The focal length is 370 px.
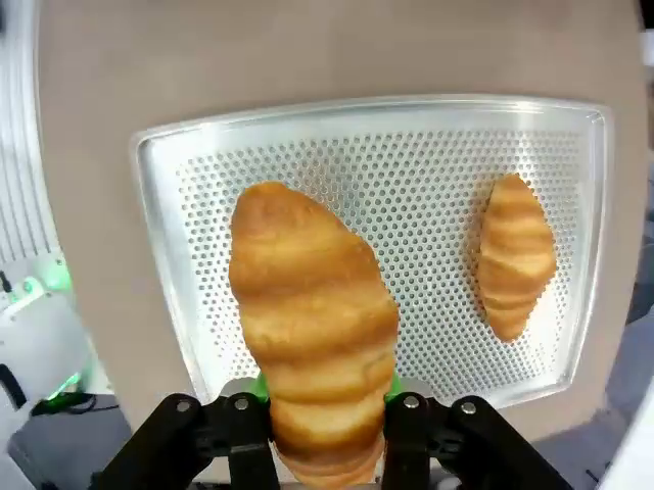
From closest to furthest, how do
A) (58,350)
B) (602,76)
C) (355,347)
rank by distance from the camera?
1. (355,347)
2. (602,76)
3. (58,350)

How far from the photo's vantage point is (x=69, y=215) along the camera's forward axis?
0.282m

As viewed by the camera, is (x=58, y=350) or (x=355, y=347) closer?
(x=355, y=347)

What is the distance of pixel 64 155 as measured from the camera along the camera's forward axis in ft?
0.868

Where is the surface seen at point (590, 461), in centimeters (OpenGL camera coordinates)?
(171.1, -136.6, -170.4)

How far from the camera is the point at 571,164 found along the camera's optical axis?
278mm

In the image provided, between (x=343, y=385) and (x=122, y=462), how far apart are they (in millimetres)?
65

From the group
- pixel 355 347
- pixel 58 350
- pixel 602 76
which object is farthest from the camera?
pixel 58 350

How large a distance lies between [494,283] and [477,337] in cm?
8.0

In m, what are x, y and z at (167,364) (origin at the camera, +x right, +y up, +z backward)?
(-0.160, -0.112, -0.335)

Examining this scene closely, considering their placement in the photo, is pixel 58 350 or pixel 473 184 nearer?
pixel 473 184

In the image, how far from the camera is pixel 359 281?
0.347ft

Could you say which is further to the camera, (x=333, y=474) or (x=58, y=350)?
(x=58, y=350)

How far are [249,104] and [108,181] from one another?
138mm

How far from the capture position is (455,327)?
0.327 meters

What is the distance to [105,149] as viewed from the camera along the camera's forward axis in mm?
266

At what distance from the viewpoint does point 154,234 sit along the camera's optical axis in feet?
0.926

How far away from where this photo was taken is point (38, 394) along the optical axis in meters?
0.353

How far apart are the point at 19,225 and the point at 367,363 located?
1.888 feet

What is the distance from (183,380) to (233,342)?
0.077m

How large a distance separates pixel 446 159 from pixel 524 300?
13.0 centimetres

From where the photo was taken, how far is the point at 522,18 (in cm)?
23.7

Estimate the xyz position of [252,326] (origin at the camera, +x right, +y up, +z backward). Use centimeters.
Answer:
(-2.2, -2.1, -10.4)
